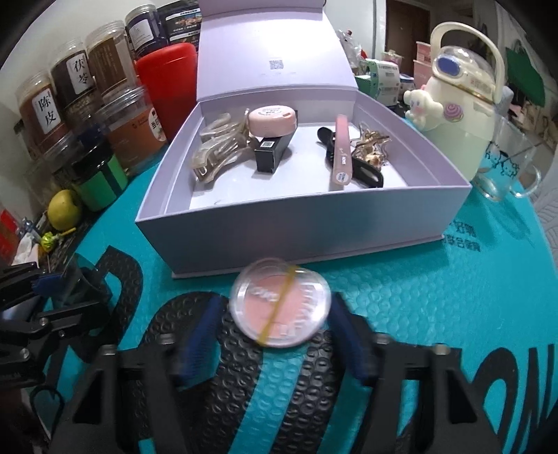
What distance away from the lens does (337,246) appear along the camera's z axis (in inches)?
5.16

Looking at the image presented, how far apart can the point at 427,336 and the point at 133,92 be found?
1.210ft

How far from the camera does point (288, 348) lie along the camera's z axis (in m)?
0.109

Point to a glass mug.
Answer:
[506, 175]

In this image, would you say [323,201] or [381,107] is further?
[381,107]

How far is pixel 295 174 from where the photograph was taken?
19.8 centimetres

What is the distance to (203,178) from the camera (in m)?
0.187

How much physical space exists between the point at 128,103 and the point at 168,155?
139 mm

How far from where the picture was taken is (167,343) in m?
0.071

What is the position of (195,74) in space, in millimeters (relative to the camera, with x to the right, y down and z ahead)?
(-113, -235, 226)

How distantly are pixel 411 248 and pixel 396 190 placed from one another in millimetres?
68

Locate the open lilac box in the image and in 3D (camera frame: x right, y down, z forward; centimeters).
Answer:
(314, 224), at (2.1, -0.8, 11.4)

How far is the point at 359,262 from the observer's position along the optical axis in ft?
0.457

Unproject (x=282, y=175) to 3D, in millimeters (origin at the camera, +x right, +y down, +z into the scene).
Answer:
(7, -59, 198)

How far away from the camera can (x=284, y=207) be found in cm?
10.3

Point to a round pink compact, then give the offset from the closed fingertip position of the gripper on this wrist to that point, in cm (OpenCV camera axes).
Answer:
(285, 304), offset (0.5, 0.0, -1.4)

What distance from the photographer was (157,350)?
0.213ft

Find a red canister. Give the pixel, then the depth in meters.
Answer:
[167, 91], 0.218 meters

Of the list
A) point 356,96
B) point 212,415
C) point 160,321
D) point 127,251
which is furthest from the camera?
point 356,96

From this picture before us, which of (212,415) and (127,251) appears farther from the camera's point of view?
(127,251)

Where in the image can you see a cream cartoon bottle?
[457, 112]

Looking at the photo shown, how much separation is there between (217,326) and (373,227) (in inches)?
4.33
